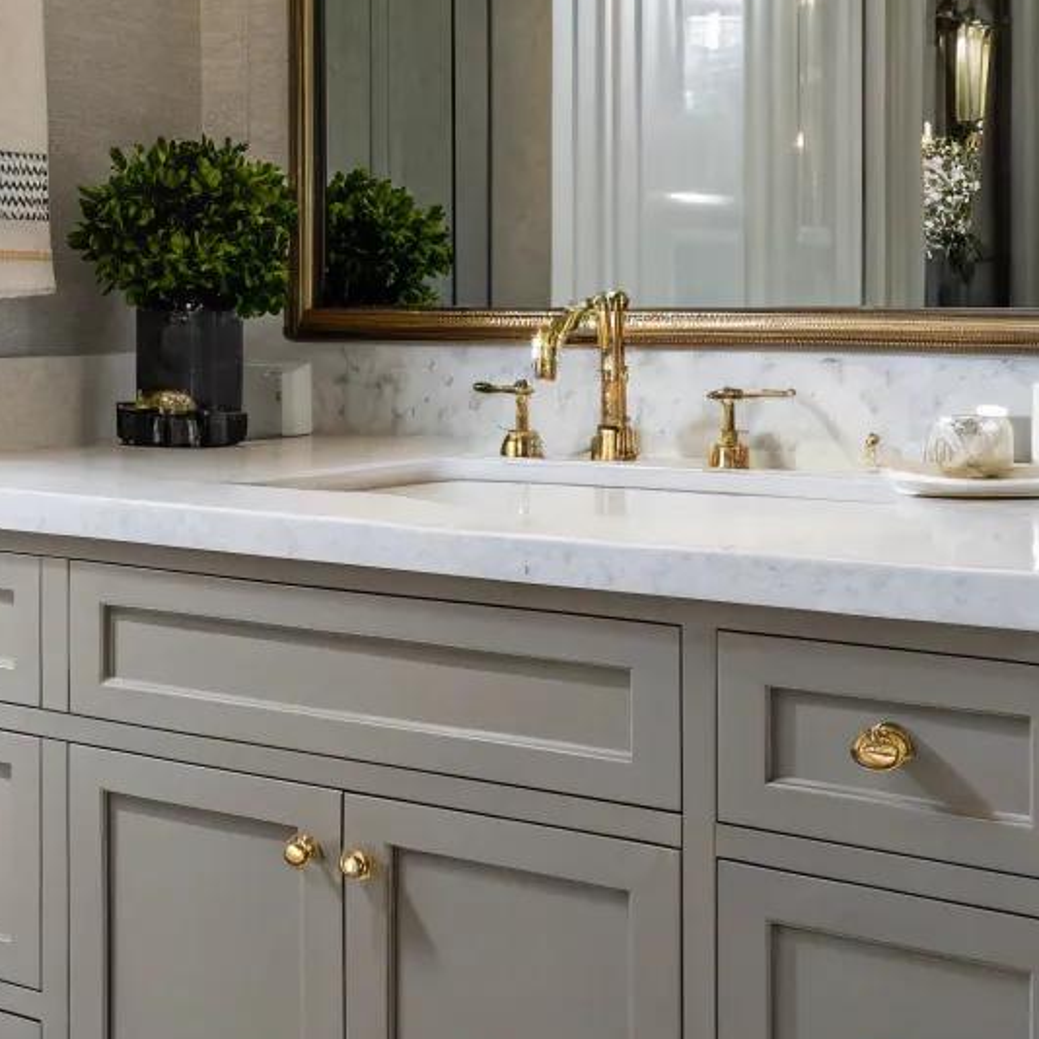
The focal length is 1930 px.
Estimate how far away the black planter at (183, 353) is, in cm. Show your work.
Endpoints: (135, 360), (245, 360)
True span ≈ 12.4 cm
Span in pixels = 245 − 135 = 110 px
Distance = focal length × true span / span in pixels = 1930 × 12.4 / 110 = 217.6 cm
